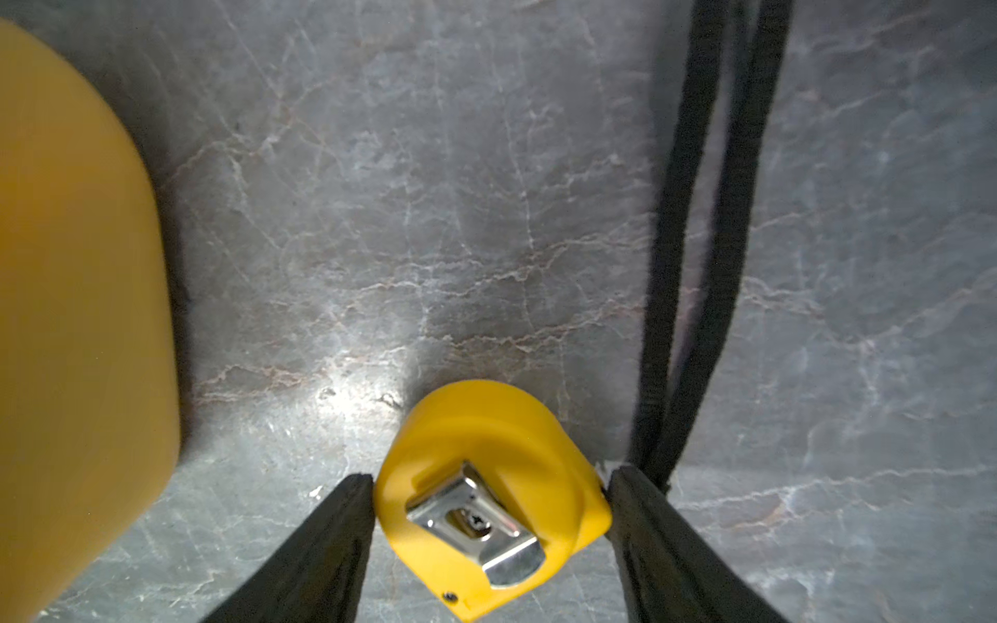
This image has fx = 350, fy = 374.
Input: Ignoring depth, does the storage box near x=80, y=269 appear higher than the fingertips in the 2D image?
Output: yes
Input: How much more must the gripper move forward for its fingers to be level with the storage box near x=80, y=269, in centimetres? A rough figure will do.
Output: about 1 centimetre
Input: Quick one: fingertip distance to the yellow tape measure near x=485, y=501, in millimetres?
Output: about 17 millimetres
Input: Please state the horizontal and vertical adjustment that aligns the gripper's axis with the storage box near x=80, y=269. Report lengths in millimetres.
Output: left: 92 millimetres and up: 59 millimetres
